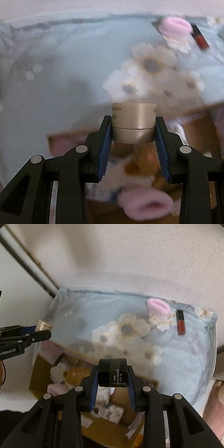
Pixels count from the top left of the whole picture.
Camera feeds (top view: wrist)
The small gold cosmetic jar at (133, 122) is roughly 0.03 metres across.
